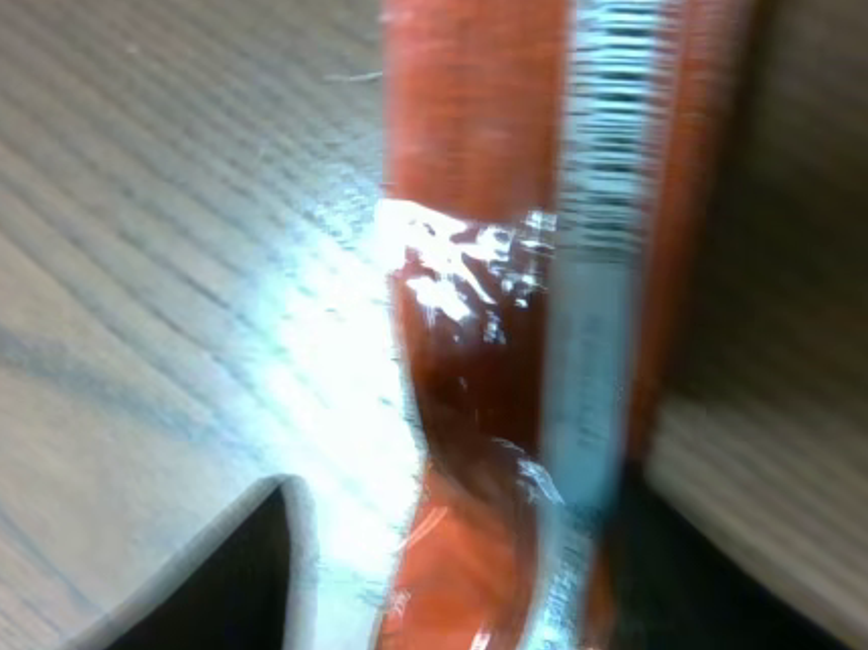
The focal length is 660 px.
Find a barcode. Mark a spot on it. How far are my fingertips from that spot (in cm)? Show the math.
Where the fingertips would meet: at (439, 526), depth ≈ 9.5 cm
Barcode: at (624, 37), depth ≈ 7.6 cm
Forward = object depth - fingertip depth = 7.6 - 9.5 = -1.9 cm
Right of the fingertips ≈ 2.1 cm
Down from the fingertips ≈ -6.4 cm
Total distance = sqrt(forward^2 + right^2 + down^2) = sqrt((-1.9)^2 + 2.1^2 + (-6.4)^2) = 7.0 cm
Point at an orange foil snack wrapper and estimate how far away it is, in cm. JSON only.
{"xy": [565, 25], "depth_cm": 7.6}
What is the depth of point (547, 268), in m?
0.083
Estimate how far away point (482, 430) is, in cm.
8.9
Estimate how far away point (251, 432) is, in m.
0.135
